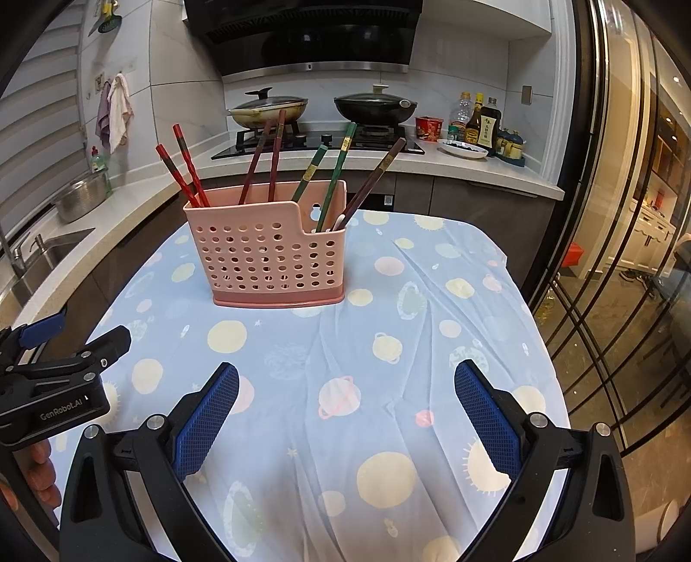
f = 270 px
<question>What's the z-distance of the spot at x=270, y=256 from the camera? Spell it out.</question>
<answer>Twenty-nine centimetres</answer>
<question>Is the spot at x=166, y=483 located more distant from the camera compared to the spot at x=485, y=264? (Y/N)</question>
<answer>N</answer>
<question>In this picture, how far from the camera is the spot at x=408, y=198? Spell it out.</question>
<answer>Eighty centimetres</answer>
